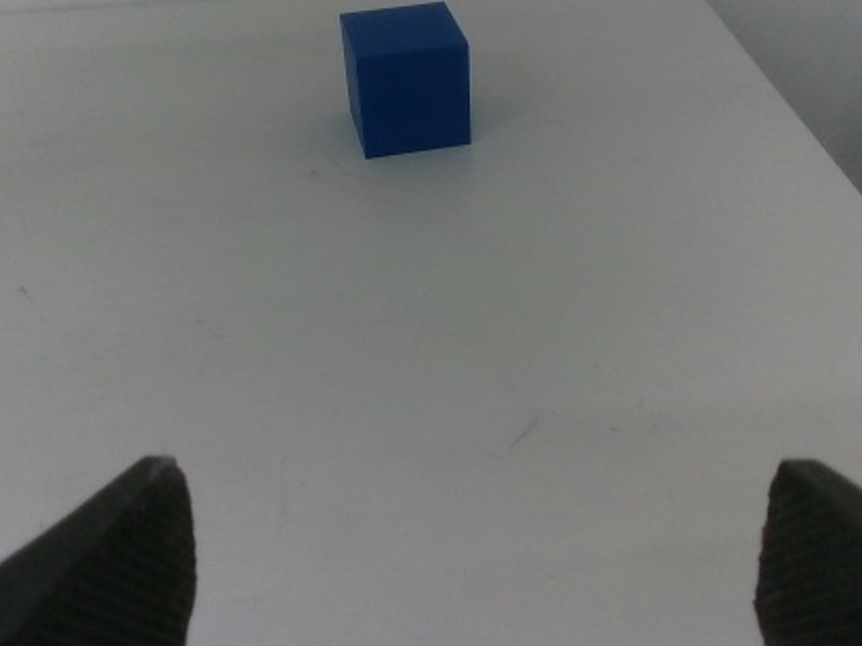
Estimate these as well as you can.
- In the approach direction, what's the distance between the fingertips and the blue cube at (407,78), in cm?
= 32.8
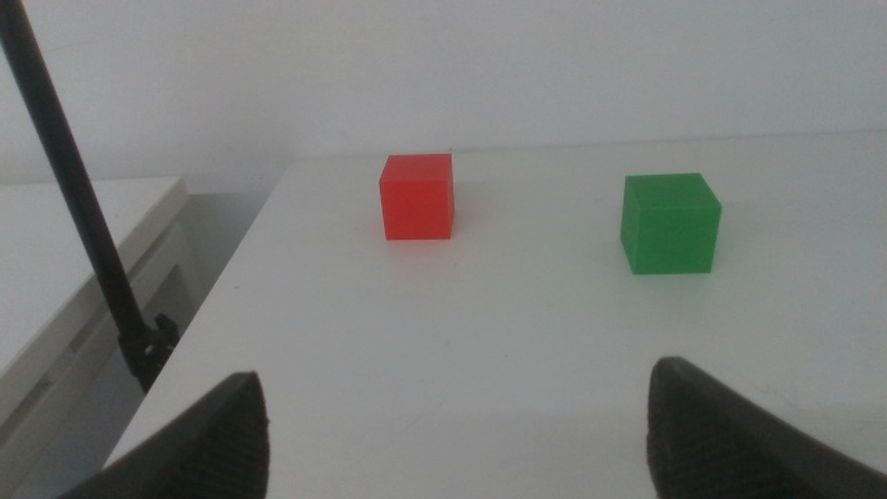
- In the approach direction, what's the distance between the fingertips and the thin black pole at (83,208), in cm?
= 31.9
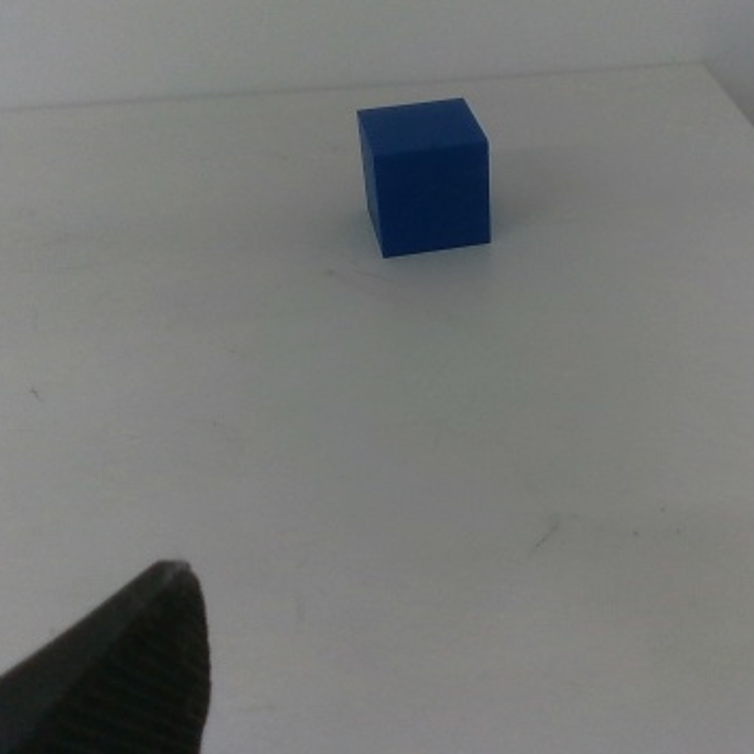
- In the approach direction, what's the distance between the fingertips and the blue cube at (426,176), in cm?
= 32.8
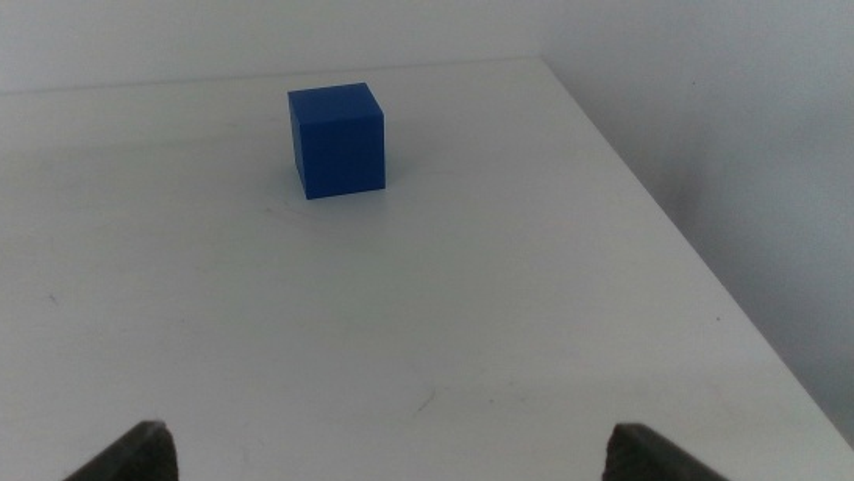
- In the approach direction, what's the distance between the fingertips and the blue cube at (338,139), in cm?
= 32.8
